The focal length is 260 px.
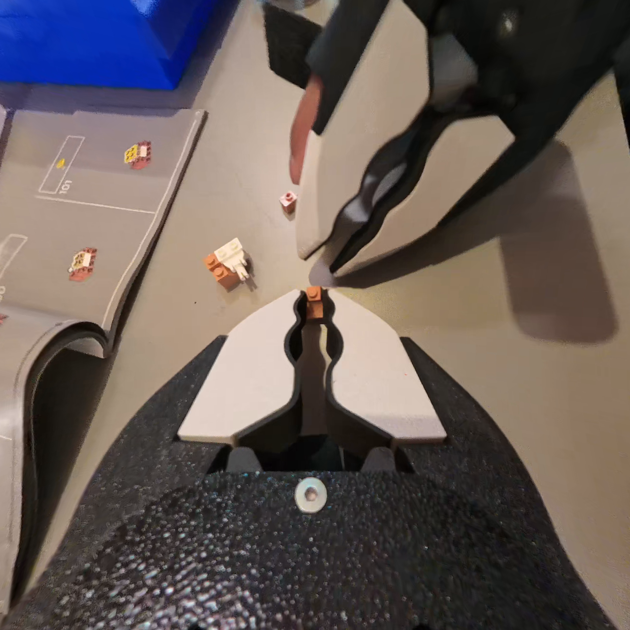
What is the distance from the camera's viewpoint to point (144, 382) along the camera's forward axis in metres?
0.160

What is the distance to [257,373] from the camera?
0.079 meters

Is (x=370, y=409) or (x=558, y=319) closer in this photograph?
(x=370, y=409)

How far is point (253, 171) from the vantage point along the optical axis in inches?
7.38

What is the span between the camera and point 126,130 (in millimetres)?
215

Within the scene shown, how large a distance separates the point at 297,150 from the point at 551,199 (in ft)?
0.474

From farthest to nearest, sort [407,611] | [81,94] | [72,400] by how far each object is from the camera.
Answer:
[81,94] → [72,400] → [407,611]

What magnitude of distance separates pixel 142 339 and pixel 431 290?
0.584 feet

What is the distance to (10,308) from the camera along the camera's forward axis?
15.3 centimetres

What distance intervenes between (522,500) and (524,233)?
146 mm

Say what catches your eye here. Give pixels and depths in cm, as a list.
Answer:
- small orange-brown brick (314, 304): 14.6 cm
- single small brick (288, 201): 16.8 cm
- small brown-and-white brick assembly (226, 264): 15.6 cm
- blue bin (102, 41): 19.1 cm
- grey table (443, 341): 14.0 cm
- open instruction booklet (102, 191): 20.2 cm

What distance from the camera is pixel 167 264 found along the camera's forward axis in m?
0.179

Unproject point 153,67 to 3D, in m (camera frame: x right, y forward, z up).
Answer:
(-0.124, 0.203, 0.190)

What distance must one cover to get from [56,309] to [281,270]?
0.498 feet

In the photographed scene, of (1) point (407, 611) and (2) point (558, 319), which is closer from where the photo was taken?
(1) point (407, 611)

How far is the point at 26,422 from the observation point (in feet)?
0.427

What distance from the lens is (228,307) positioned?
164 mm

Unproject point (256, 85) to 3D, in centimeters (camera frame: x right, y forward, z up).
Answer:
(-4.6, 20.8, 18.1)
